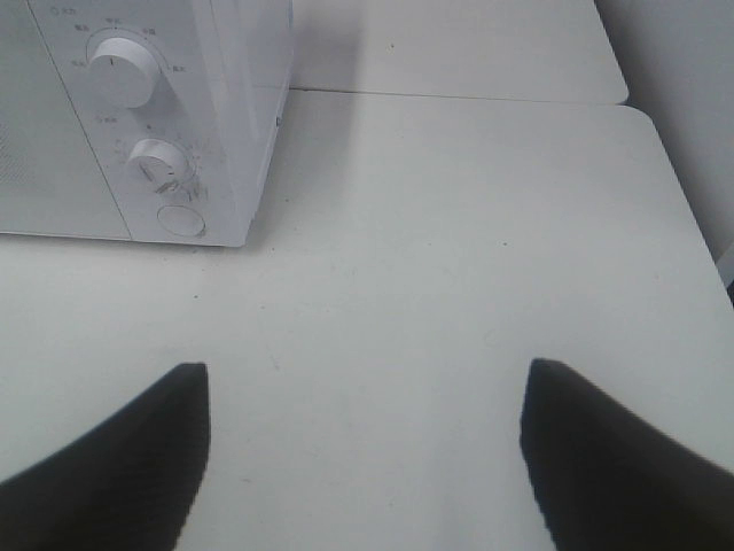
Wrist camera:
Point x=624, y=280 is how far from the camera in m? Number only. 0.481
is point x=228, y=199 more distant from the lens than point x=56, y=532 yes
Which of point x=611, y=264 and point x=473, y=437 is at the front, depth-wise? point x=473, y=437
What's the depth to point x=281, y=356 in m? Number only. 0.427
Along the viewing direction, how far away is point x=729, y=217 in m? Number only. 0.519
